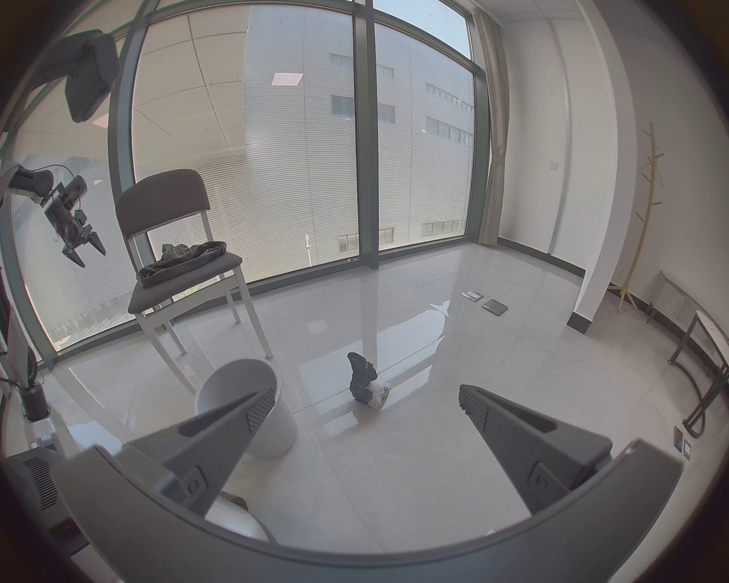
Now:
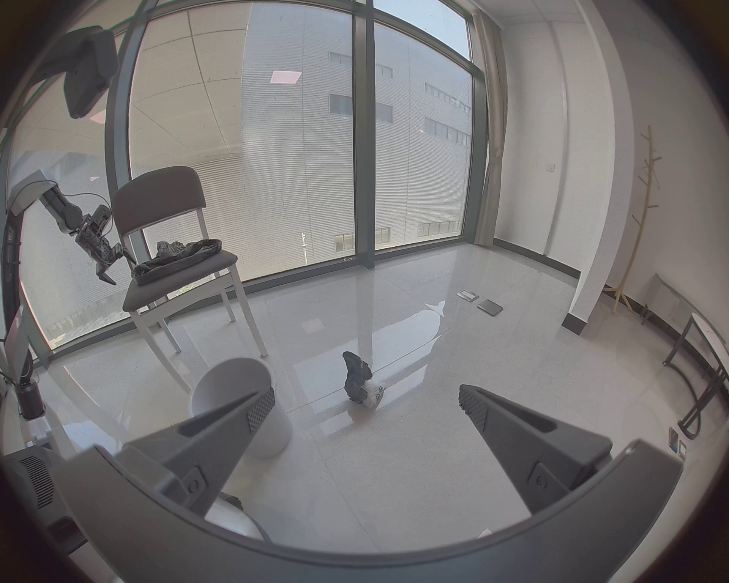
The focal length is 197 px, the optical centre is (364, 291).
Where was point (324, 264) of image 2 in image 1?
[328, 265]
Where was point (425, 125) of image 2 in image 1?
[427, 125]
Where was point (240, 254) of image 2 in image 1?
[244, 256]
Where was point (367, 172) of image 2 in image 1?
[370, 172]
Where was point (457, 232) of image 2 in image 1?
[461, 232]
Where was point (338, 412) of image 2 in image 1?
[342, 412]
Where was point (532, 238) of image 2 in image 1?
[536, 237]
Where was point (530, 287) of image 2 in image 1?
[535, 286]
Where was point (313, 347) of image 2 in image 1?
[318, 348]
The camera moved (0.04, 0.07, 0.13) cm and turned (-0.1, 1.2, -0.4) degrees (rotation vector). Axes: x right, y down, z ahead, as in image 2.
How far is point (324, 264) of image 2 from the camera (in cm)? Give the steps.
In image 1: (328, 265)
Lens distortion: small
Without the rotation = (328, 265) rotated by (0.1, -1.2, 0.4) degrees = (324, 264)
Parallax in x = 324 − 324 = 0 px, too small to triangulate
Estimated depth ≈ 143.6 cm
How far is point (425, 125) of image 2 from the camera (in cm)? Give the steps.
In image 1: (427, 125)
Lens distortion: too large to triangulate
Estimated depth ≈ 135.6 cm
